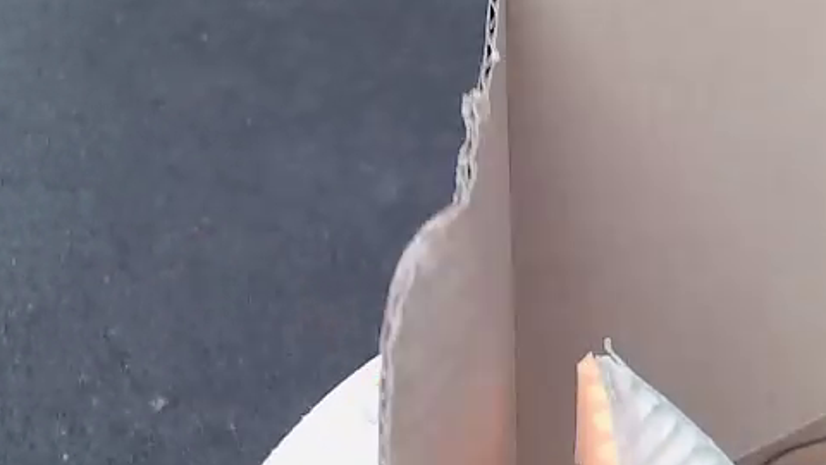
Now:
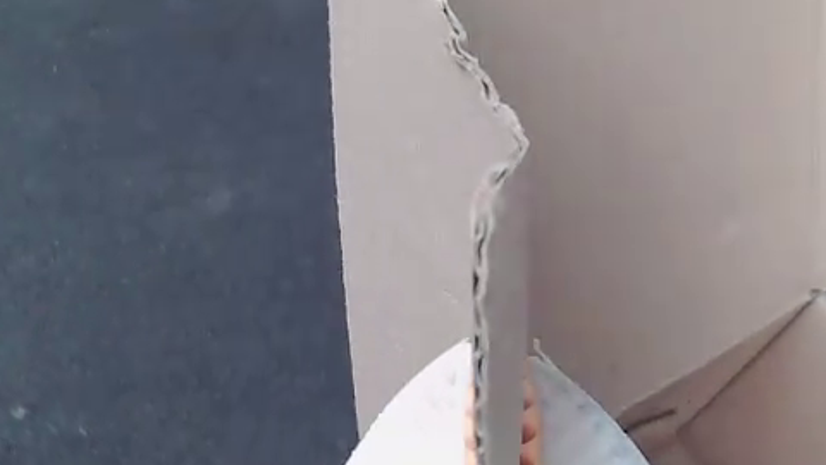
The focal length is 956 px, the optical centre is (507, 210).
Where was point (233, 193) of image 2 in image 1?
[401, 183]
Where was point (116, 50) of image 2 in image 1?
[273, 23]
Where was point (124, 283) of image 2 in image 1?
[282, 270]
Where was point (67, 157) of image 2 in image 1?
[220, 131]
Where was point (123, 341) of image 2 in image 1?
[278, 332]
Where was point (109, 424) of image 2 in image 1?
[260, 420]
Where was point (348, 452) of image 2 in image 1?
hidden
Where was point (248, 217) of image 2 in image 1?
[417, 210]
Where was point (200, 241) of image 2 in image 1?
[366, 231]
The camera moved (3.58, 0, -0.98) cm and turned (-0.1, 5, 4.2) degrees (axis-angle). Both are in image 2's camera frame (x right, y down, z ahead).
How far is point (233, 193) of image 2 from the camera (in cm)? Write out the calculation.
In image 1: (401, 183)
Lens distortion: too large to triangulate
Depth ≈ 35.4 cm
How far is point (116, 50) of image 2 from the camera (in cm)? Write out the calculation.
In image 1: (273, 23)
Lens distortion: too large to triangulate
Depth ≈ 38.3 cm
